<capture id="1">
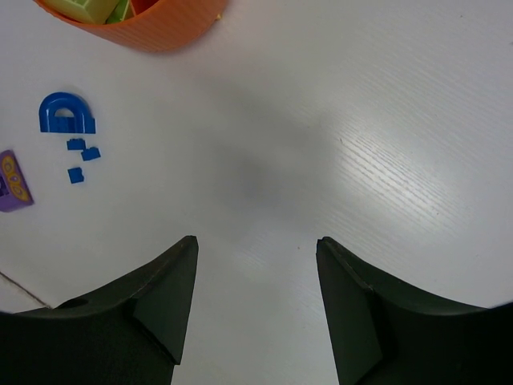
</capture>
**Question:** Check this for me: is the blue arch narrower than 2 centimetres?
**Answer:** no

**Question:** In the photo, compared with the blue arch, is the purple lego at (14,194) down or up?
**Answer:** down

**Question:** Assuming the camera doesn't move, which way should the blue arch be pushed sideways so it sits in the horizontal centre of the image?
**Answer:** right

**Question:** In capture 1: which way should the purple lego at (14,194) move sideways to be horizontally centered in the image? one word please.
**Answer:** right

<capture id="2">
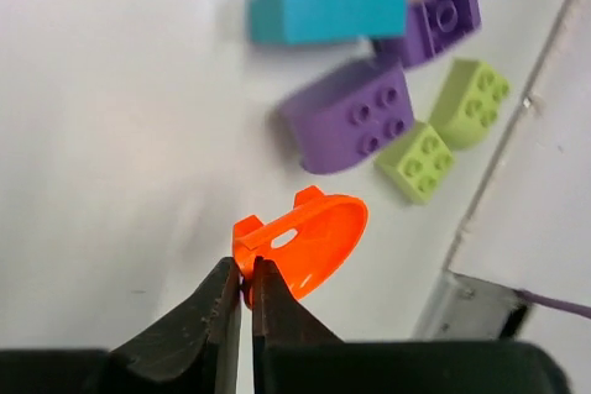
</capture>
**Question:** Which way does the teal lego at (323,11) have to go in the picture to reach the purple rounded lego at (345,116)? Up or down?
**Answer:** down

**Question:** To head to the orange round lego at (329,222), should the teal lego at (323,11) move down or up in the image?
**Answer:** down

